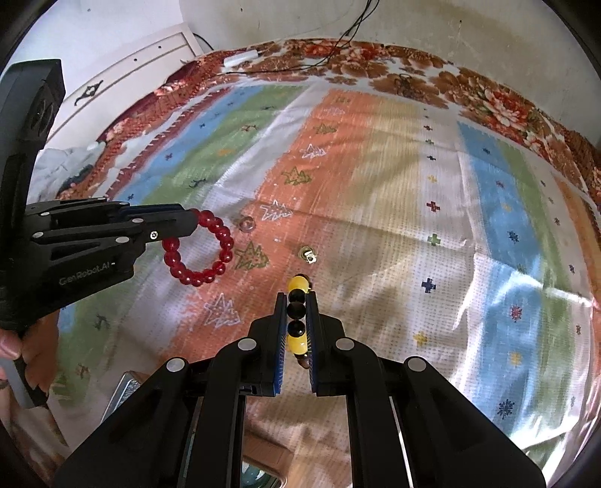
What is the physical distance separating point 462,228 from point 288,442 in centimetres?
29.8

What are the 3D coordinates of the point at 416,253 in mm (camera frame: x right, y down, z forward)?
(126, 8, 227)

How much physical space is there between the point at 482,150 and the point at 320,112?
34.8 cm

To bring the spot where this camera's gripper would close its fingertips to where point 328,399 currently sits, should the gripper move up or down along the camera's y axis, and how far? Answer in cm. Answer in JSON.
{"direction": "down", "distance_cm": 9.4}

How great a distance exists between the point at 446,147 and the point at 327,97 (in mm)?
281

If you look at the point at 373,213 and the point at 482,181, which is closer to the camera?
the point at 373,213

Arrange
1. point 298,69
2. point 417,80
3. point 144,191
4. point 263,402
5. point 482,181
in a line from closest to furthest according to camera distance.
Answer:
point 263,402
point 482,181
point 144,191
point 417,80
point 298,69

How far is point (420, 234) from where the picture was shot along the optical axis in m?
0.24

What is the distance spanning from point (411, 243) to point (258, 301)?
0.17 metres

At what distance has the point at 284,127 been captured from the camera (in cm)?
38.3

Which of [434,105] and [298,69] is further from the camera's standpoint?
[298,69]

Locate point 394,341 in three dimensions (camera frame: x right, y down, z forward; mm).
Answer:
(86, 86, 184)

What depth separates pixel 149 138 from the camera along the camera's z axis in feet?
1.45

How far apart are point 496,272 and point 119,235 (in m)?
0.34

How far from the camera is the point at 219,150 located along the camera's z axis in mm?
360

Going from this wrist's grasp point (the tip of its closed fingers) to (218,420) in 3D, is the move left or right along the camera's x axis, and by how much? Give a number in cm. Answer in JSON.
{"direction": "left", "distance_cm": 2.1}

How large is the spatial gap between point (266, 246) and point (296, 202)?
0.231 feet

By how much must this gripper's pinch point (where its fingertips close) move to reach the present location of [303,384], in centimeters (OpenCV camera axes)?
(0.2, 8.3, 4.4)

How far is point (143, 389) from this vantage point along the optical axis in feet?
0.16

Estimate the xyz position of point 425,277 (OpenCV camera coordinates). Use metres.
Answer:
(0.131, 0.032, 0.214)

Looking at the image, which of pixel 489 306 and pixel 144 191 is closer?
pixel 489 306

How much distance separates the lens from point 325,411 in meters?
0.16

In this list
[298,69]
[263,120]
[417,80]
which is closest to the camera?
[263,120]

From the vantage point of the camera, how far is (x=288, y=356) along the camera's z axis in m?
0.19

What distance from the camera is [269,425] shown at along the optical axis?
15.0 centimetres

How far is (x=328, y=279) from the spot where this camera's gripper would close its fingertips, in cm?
10.1

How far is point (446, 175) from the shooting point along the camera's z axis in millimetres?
291
